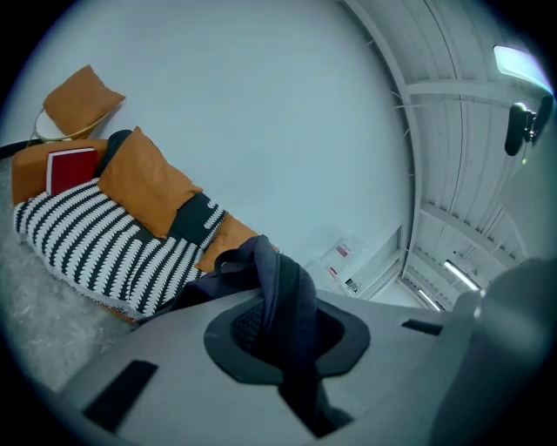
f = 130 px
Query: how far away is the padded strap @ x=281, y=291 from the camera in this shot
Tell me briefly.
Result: The depth of the padded strap @ x=281, y=291 is 0.087 m.
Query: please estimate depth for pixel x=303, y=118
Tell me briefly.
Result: Pixel x=303, y=118 lies at roughly 0.774 m from the camera.
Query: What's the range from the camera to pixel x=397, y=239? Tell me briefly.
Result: Pixel x=397, y=239 is at a depth of 2.801 m.
